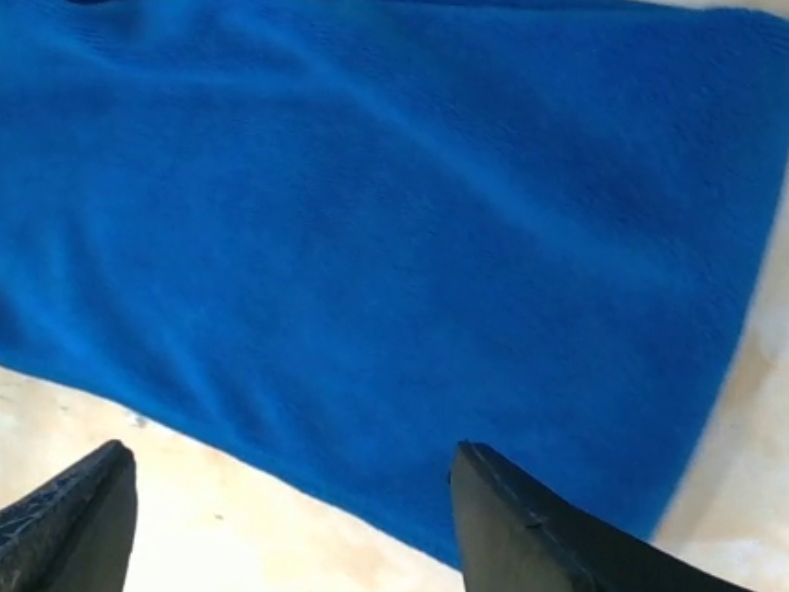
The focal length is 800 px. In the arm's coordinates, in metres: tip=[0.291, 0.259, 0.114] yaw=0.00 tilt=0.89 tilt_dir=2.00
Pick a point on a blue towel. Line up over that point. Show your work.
Blue towel: pixel (343, 204)
Where the gripper would land: (444, 398)
Offset right in the image ~ -0.033 m
Offset up in the image ~ 0.055 m
Image right, in the arm's axes = (cos(yaw), sin(yaw)) = (cos(0.00), sin(0.00)) = (1.000, 0.000)
Image up, in the arm's axes = (-sin(yaw), cos(yaw)) = (0.000, 1.000)
Move = offset right * image right + offset up * image up = -0.033 * (1.000, 0.000) + 0.055 * (0.000, 1.000) = (-0.033, 0.055) m
New position = tip + move = (0.291, 0.259) + (-0.033, 0.055) = (0.258, 0.314) m
Distance to move = sqrt((-0.033)**2 + 0.055**2) = 0.064 m
Lined up to begin with (within 0.02 m)? 0.064 >= 0.02, so no
